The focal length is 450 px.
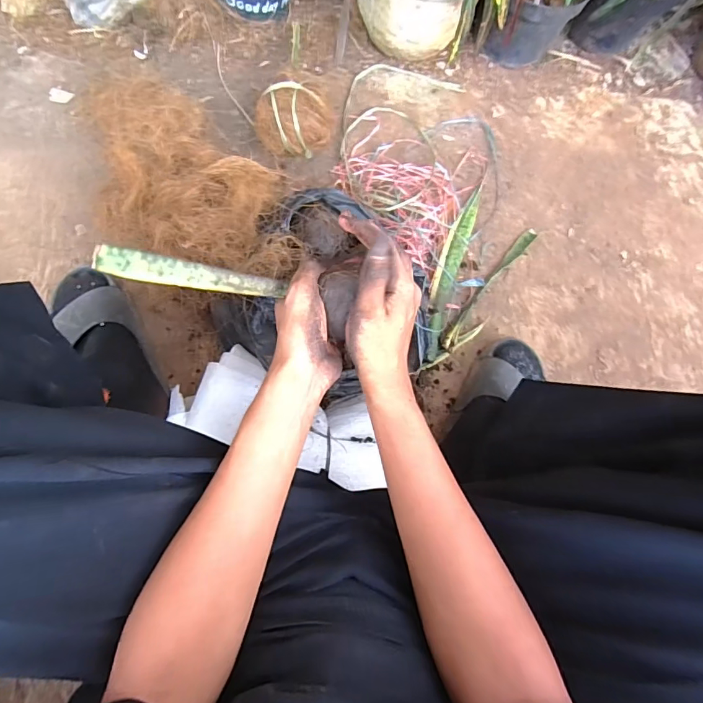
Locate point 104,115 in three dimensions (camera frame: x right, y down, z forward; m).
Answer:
(-0.388, -0.370, 0.671)

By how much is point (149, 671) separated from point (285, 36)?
0.903 m

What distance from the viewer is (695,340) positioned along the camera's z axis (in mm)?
761

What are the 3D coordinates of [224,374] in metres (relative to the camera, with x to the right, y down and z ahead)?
(-0.151, 0.026, 0.529)

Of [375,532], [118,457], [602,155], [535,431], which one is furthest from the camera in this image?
[602,155]

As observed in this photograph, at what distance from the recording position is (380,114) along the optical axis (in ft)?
2.510

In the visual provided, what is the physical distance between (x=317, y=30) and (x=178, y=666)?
36.93 inches

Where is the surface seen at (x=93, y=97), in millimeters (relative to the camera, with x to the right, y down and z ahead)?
(-417, -410, 689)

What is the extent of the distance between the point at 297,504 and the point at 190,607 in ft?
0.423

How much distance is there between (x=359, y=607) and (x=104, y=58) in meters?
0.899

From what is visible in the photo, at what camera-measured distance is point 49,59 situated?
719 millimetres

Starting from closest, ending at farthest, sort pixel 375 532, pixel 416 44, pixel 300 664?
pixel 300 664, pixel 375 532, pixel 416 44

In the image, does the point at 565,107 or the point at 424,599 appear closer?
the point at 424,599

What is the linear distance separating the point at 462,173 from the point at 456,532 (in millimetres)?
605

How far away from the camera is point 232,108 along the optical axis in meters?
0.715

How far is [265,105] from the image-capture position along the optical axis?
64.1cm

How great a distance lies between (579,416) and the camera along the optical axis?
0.459m

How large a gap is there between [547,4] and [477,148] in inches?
9.67

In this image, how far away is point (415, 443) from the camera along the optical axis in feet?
1.158

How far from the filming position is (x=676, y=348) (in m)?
0.747

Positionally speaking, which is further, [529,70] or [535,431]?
[529,70]

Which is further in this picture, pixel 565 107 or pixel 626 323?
pixel 565 107

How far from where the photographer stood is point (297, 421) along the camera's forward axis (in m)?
0.348
